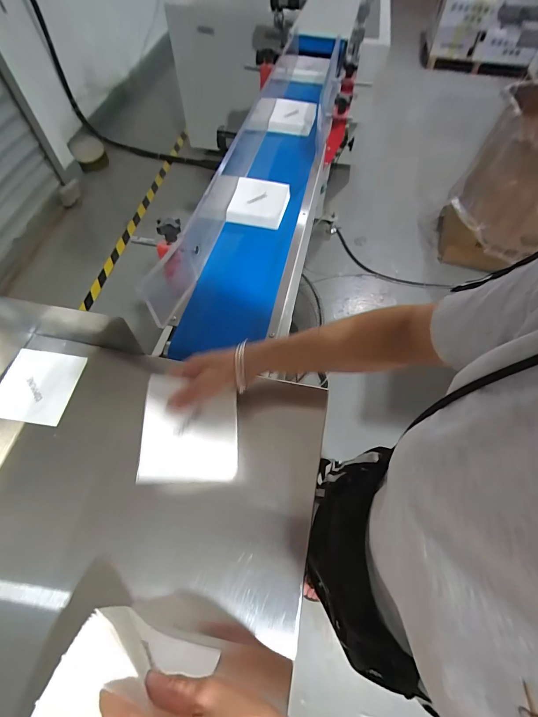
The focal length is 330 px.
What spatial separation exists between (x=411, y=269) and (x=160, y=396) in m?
1.815

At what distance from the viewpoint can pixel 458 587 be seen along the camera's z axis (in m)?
0.196

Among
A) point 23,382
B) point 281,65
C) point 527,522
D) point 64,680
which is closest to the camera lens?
point 527,522

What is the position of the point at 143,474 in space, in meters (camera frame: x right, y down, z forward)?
(-0.153, 0.141, 0.399)

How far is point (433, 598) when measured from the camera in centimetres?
20.8

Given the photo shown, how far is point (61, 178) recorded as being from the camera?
1995 millimetres

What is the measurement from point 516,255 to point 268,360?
75.53 inches

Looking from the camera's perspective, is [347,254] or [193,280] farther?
[347,254]

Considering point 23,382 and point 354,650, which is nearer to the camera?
point 354,650

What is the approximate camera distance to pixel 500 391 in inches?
8.33

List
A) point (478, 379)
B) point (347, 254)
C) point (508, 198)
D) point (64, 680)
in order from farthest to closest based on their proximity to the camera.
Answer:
point (347, 254)
point (508, 198)
point (64, 680)
point (478, 379)

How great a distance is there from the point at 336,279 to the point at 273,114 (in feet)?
3.114

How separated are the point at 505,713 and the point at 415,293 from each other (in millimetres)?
1859

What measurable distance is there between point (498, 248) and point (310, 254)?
37.75 inches

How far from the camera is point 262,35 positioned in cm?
152.0

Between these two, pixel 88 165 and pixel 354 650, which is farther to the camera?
pixel 88 165

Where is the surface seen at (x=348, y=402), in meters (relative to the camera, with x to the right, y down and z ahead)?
(0.310, 0.172, 1.285)

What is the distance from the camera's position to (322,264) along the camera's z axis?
1.803 meters

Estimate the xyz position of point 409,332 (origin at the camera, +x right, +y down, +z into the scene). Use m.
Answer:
(0.179, -0.033, 0.416)

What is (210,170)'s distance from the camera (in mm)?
2304

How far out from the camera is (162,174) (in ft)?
7.419

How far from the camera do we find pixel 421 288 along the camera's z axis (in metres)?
1.797

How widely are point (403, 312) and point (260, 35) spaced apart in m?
1.840
